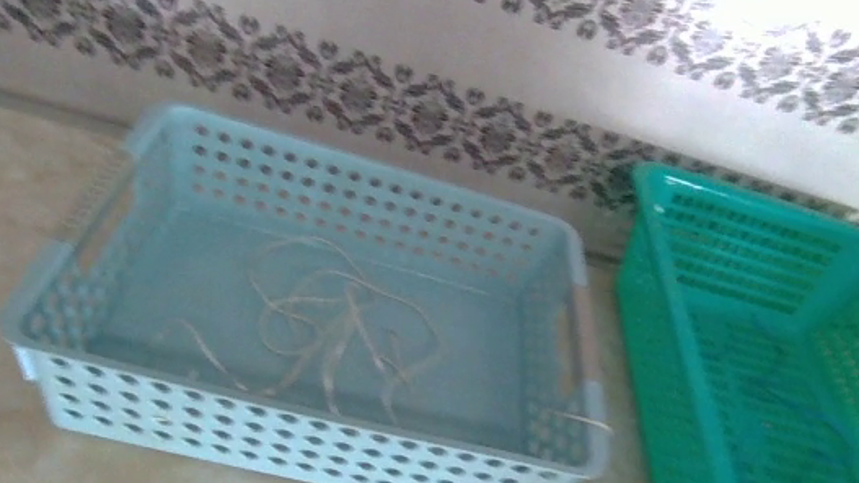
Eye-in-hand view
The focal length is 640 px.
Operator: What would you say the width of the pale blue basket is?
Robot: approx. 11.5 in
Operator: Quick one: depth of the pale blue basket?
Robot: approx. 12.5 in
